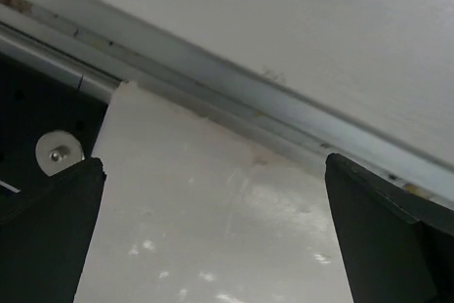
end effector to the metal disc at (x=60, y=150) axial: 2 in.
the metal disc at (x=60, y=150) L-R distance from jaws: Left 4 in.
